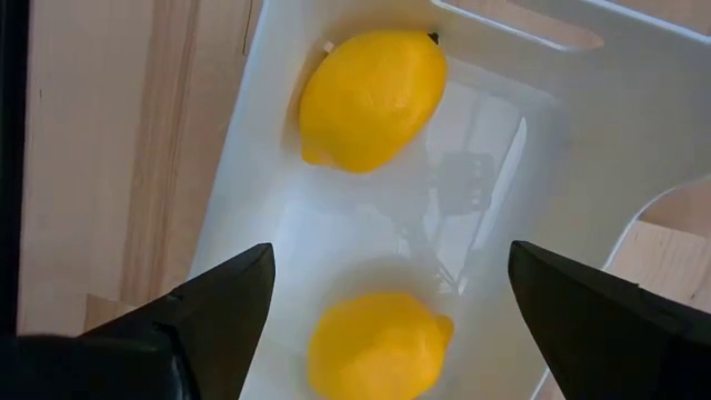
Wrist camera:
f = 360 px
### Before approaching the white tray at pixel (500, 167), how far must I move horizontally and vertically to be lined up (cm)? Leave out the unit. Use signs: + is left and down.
-6.3, -0.8

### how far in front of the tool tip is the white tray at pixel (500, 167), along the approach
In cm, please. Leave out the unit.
7.8

